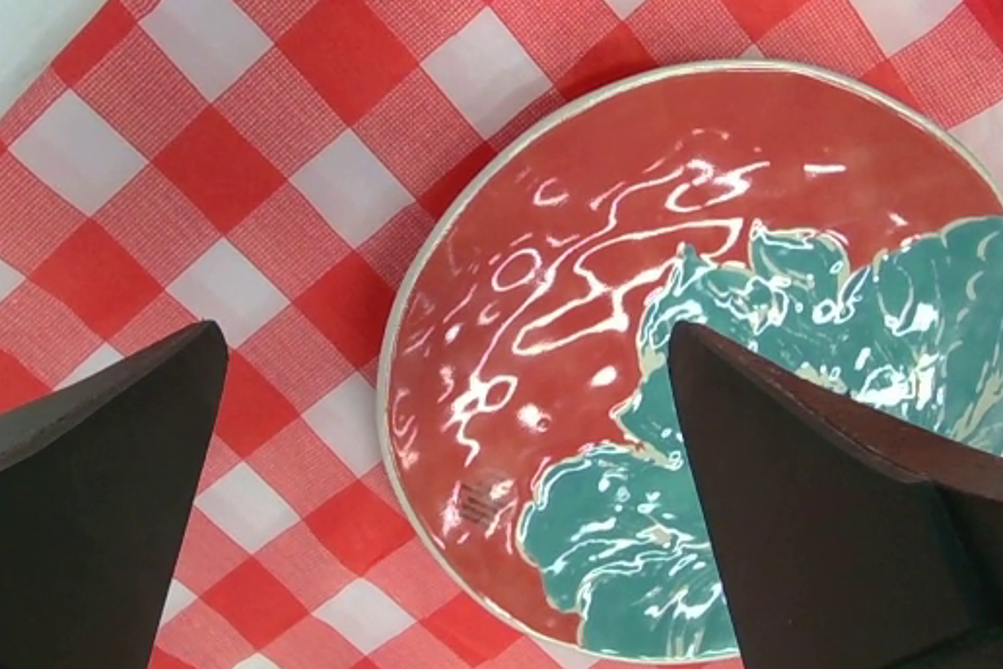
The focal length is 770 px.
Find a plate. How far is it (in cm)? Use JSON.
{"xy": [603, 279], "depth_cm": 25.2}
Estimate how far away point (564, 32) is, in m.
0.23
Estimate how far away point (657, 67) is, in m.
0.24
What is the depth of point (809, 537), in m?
0.09
